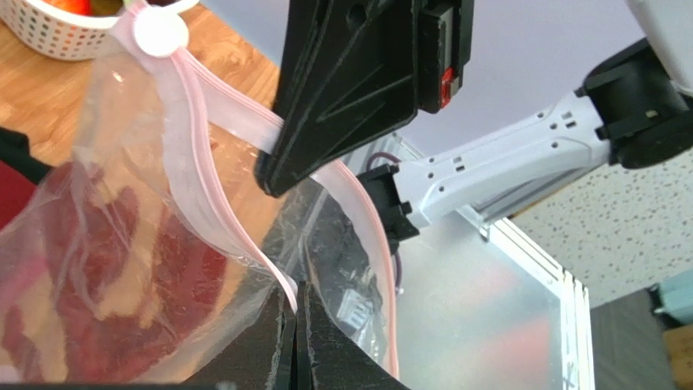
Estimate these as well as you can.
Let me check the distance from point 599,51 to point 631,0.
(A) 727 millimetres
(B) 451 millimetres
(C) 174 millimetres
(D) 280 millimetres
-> B
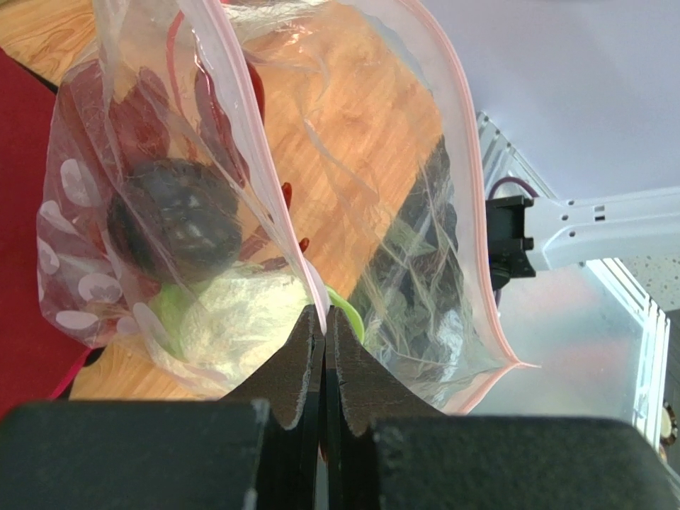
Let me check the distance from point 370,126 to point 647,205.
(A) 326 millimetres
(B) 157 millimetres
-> A
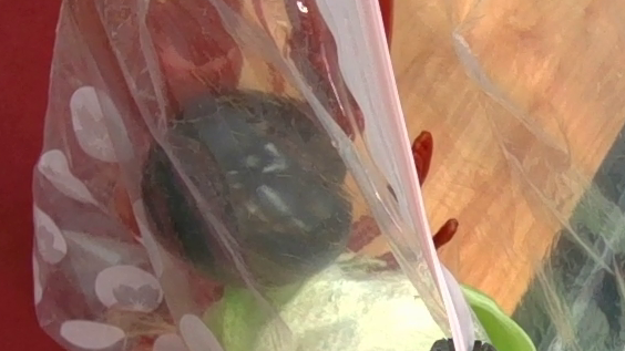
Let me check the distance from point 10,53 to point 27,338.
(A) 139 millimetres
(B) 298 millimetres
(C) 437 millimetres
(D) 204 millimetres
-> A
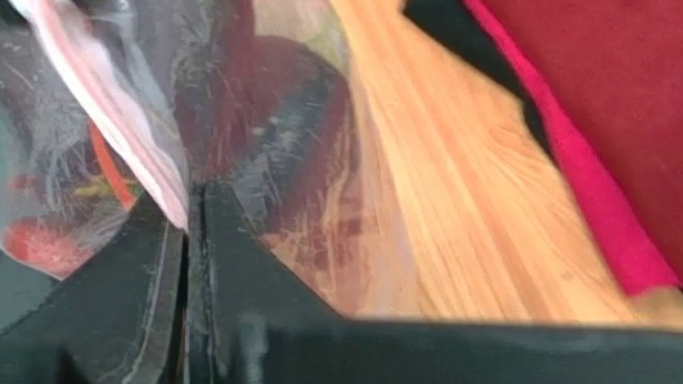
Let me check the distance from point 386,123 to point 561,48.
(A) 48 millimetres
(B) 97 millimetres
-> B
